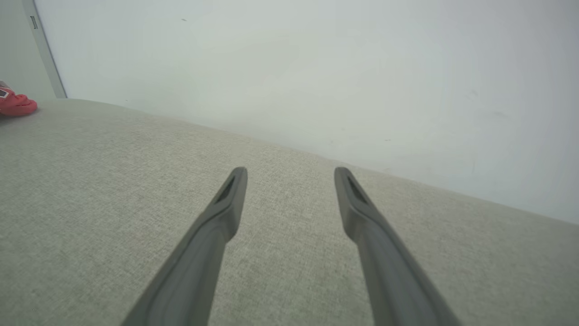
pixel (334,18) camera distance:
391 mm
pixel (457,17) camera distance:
329 mm
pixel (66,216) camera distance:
164 mm
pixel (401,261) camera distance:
61 mm
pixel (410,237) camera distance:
179 mm
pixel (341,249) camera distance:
161 mm
